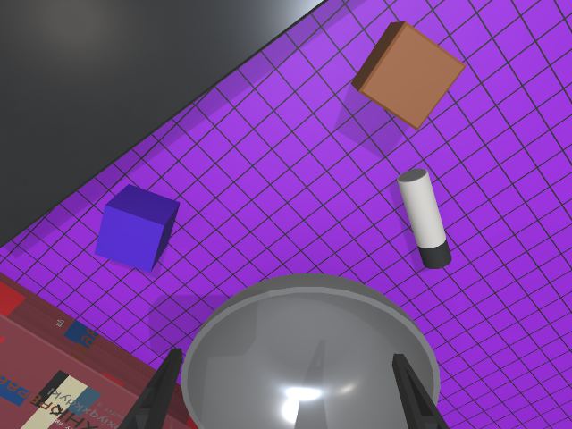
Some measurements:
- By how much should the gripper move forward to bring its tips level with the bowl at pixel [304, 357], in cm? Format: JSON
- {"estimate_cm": 7.9}
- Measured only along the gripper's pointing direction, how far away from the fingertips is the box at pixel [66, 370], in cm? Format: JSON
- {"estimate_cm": 6.1}
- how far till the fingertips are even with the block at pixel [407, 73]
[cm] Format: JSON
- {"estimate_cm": 5.8}
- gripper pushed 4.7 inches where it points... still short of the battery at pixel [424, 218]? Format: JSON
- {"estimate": false}
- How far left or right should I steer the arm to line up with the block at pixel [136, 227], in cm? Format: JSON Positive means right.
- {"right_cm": -6.9}
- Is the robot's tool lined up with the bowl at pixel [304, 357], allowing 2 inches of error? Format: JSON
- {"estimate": false}
